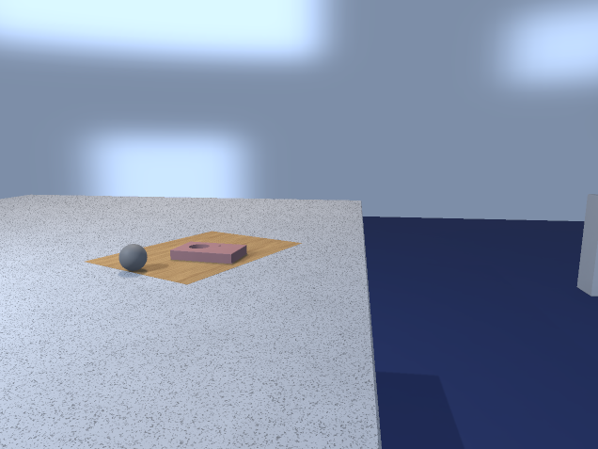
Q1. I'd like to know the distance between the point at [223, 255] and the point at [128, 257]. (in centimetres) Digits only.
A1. 13

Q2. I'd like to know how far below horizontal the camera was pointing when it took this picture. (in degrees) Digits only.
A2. 10

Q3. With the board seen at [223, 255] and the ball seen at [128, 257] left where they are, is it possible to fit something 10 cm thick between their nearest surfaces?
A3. No.

